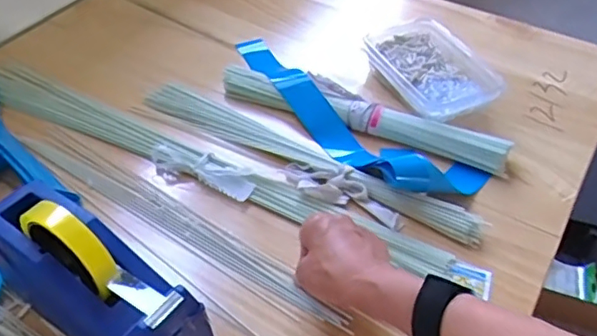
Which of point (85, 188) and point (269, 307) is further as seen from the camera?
point (85, 188)

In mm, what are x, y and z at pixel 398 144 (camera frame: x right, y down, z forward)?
(117, -28, 666)

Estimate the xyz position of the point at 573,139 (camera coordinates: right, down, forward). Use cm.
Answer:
(32.9, -3.5, 67.8)

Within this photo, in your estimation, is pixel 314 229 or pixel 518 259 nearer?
pixel 314 229

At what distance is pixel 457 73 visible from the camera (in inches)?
29.11

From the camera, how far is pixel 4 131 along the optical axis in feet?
2.219

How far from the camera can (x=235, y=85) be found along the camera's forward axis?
0.731m

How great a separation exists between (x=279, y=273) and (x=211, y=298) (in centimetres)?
6.7

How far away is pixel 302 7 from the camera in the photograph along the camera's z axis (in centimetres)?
90.3

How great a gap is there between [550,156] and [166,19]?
0.581 metres

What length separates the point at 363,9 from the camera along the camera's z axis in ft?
2.953

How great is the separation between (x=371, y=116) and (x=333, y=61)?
17.8 cm

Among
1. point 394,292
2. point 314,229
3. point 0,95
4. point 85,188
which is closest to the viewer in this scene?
point 394,292

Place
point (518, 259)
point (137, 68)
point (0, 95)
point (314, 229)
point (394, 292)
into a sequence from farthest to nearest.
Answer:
point (137, 68), point (0, 95), point (518, 259), point (314, 229), point (394, 292)

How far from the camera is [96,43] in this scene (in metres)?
0.828

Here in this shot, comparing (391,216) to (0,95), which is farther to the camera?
(0,95)

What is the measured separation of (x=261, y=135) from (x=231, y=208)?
11.9 centimetres

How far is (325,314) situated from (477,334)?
18.4cm

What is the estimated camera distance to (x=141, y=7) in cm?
89.3

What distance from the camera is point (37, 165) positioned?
0.646 metres

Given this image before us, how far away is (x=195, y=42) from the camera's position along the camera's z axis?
2.731 ft

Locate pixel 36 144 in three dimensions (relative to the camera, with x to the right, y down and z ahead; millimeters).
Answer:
(-312, -28, 675)

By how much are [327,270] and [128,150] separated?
0.324 m
